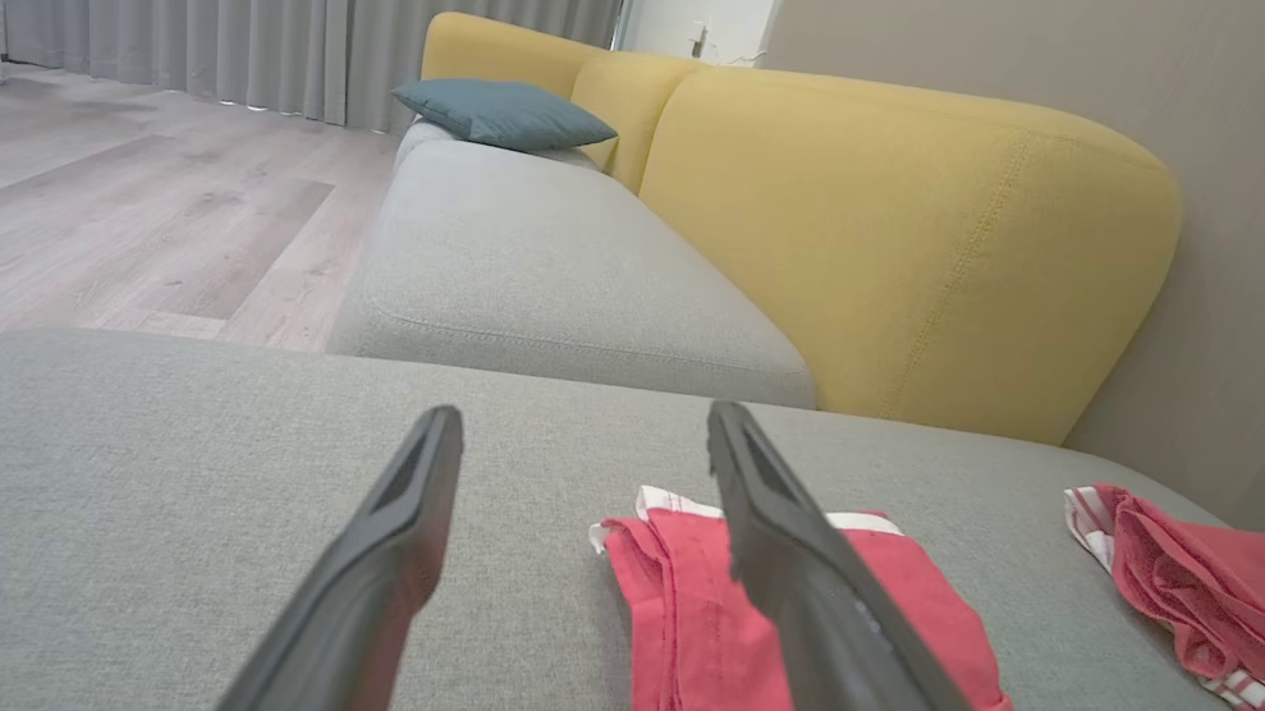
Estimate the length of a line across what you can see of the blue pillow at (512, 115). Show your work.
Real size: about 66.0 cm
Endpoints: (391, 93), (616, 135)
Size in pixels = sqrt((616 - 391)^2 + (135 - 93)^2) = 229 px
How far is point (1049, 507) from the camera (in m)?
0.47
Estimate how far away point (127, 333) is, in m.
0.44
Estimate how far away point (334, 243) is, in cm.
171.5
